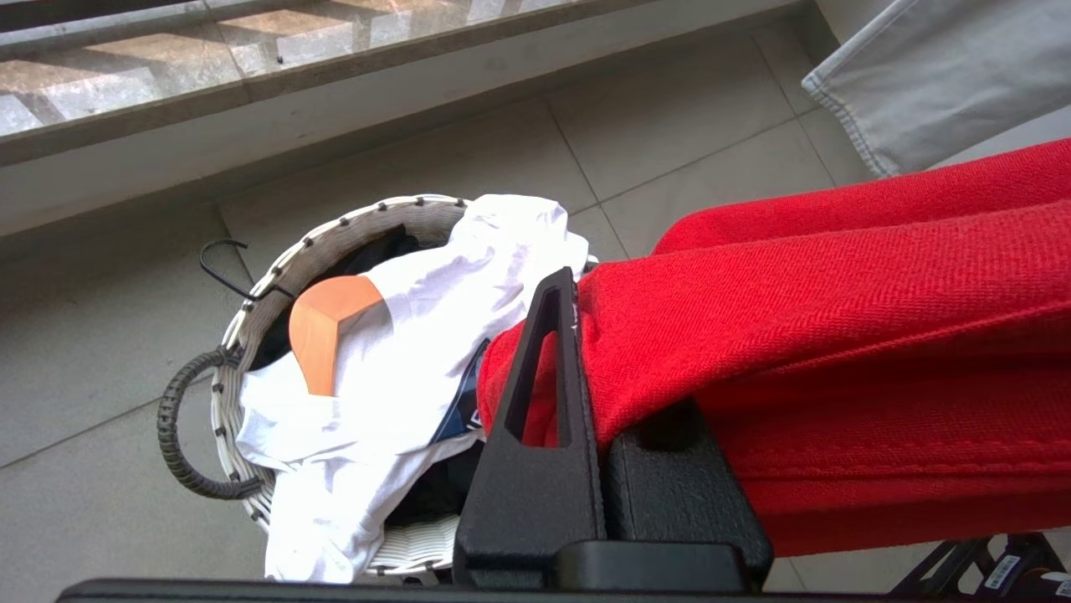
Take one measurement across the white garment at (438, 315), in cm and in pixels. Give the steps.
Physical span ≈ 38.5 cm
Edges: (271, 500), (545, 198)
Apparent span = √((545 - 271)² + (500 - 198)²) = 408 px
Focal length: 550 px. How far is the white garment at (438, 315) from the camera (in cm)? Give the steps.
Depth = focal length · physical span / apparent span = 550 · 38.5 / 408 = 51.9 cm
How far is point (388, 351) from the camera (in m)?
0.52
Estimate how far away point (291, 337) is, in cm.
48.5
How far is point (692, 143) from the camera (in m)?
1.14
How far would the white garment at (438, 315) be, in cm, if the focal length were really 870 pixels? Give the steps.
Depth = focal length · physical span / apparent span = 870 · 38.5 / 408 = 82.1 cm
